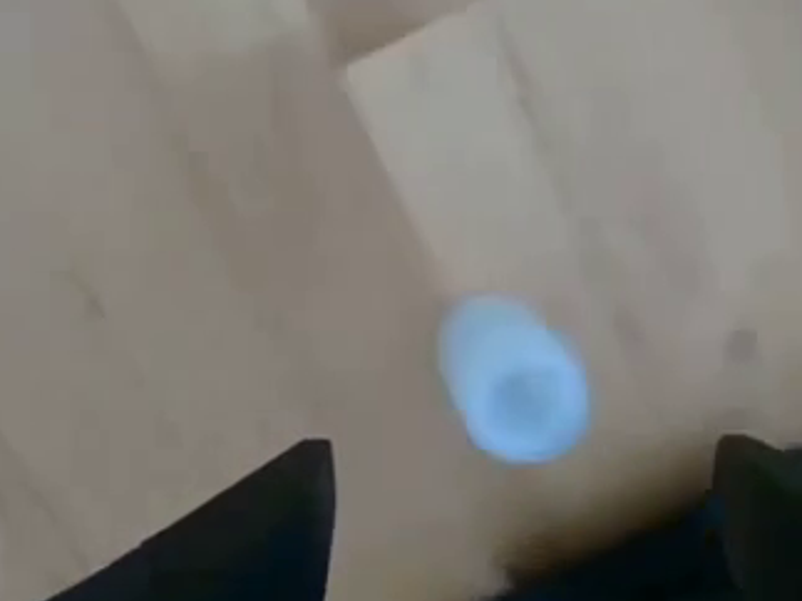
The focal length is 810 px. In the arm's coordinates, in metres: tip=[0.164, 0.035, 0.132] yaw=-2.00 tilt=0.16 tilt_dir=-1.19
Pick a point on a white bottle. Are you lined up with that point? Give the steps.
White bottle: pixel (512, 368)
Going straight down, the gripper lands at: (449, 280)
Offset right in the image ≈ 0.010 m
Offset up in the image ≈ -0.012 m
Image right, in the arm's axes = (cos(yaw), sin(yaw)) = (cos(-2.00), sin(-2.00)) = (-0.416, -0.909)
Image up, in the arm's axes = (-sin(yaw), cos(yaw)) = (0.909, -0.416)
Move = offset right · image right + offset up · image up = 0.010 · (-0.416, -0.909) + (-0.012) · (0.909, -0.416) = (-0.015, -0.004) m
New position = tip + move = (0.164, 0.035) + (-0.015, -0.004) = (0.149, 0.031) m
Distance to move = √((-0.015)² + (-0.004)²) = 0.016 m
Lined up (within 0.02 m)? 0.016 < 0.02, so yes
